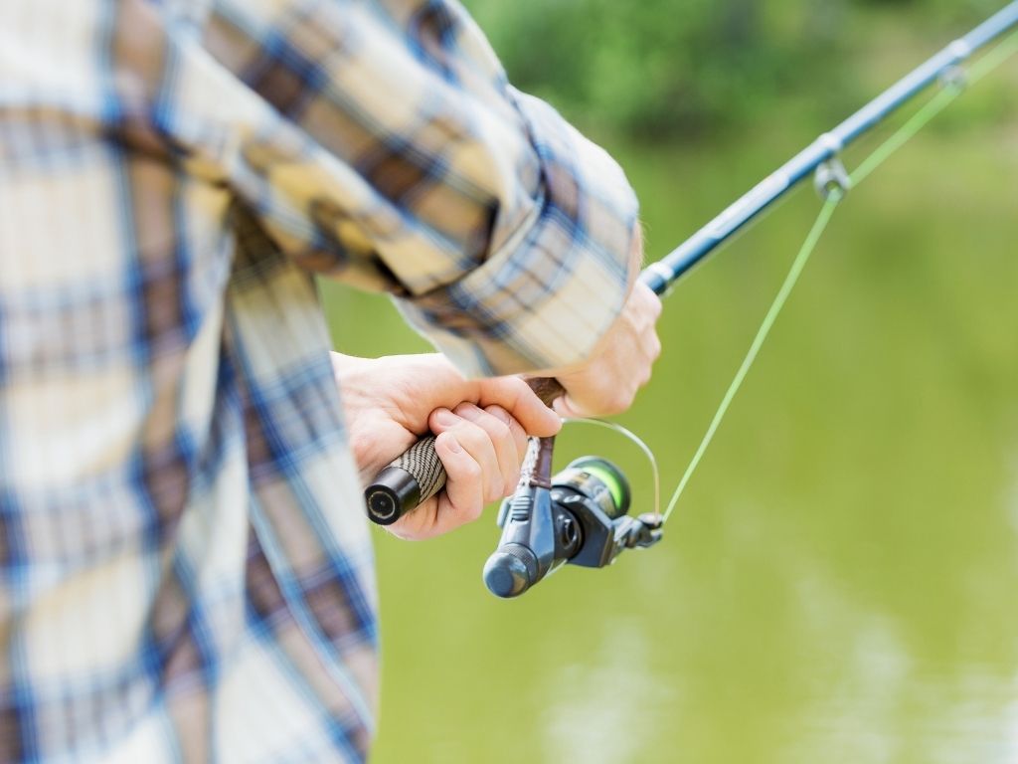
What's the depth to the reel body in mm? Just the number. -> 1504
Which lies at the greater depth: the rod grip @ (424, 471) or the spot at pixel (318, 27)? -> rod grip @ (424, 471)
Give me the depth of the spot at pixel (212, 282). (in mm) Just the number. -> 971
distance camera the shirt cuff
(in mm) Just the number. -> 1043
